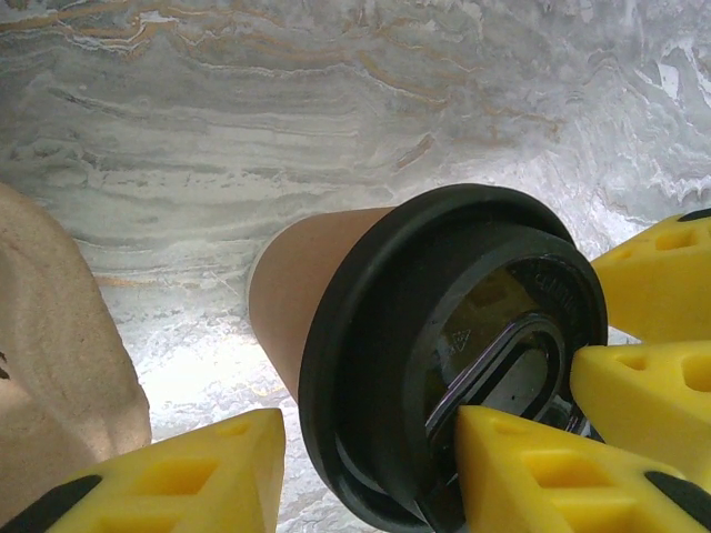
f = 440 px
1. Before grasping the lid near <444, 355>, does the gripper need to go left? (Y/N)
N
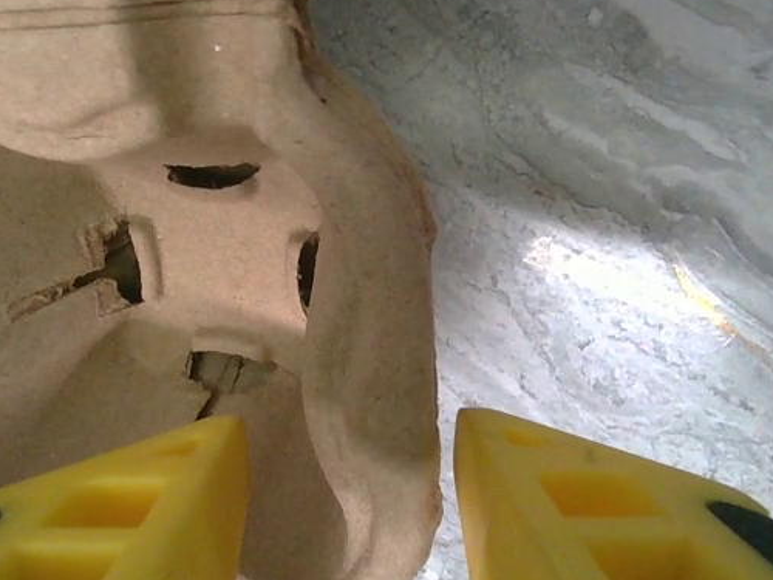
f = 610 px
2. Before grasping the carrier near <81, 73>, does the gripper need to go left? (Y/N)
Y
